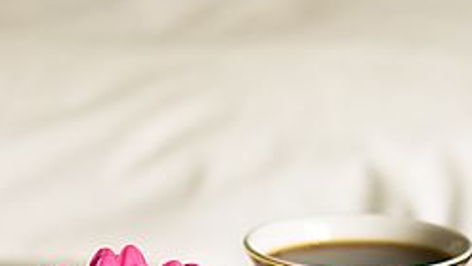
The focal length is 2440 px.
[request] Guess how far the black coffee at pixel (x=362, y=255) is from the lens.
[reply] I'd estimate 89.8 centimeters.
